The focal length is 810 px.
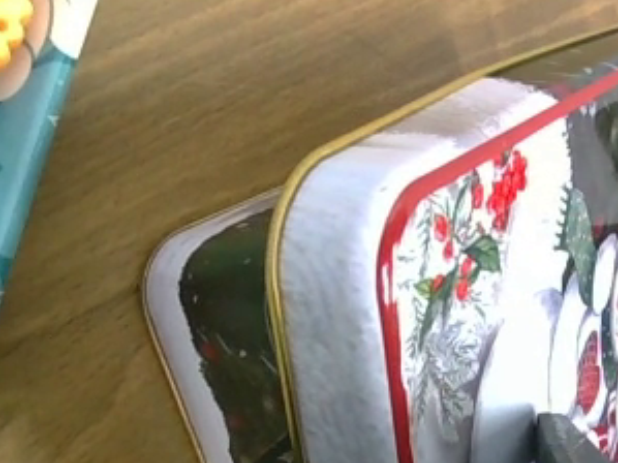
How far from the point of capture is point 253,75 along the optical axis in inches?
7.95

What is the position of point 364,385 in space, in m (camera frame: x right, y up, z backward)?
(0.007, -0.021, -0.108)

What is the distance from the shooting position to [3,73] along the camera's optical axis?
0.16 meters

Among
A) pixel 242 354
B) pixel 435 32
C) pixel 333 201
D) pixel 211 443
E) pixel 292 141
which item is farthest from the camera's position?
pixel 435 32

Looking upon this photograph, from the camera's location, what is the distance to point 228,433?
0.573 ft

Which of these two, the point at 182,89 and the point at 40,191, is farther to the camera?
the point at 182,89

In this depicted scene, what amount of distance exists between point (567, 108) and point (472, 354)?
5.6 cm

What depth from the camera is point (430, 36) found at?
0.25 metres

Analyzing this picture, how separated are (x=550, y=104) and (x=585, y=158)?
0.02 meters

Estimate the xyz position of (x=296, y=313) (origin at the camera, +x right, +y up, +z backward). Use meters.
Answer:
(-0.002, -0.011, -0.110)

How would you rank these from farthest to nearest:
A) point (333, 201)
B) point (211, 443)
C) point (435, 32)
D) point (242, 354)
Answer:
point (435, 32) > point (211, 443) > point (242, 354) > point (333, 201)

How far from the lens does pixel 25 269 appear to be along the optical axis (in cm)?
16.5

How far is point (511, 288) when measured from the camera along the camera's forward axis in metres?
0.14

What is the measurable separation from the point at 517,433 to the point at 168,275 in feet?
0.26

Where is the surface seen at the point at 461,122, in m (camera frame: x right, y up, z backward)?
(0.024, 0.017, -0.129)

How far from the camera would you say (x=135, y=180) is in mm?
181

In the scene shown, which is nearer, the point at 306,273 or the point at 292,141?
the point at 306,273

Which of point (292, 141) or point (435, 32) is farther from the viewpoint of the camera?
point (435, 32)

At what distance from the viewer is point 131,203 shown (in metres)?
0.18

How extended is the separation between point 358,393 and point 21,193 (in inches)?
2.85

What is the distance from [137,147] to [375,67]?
78 mm

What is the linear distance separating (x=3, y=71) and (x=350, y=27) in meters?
0.10

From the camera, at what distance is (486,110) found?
13.8 cm
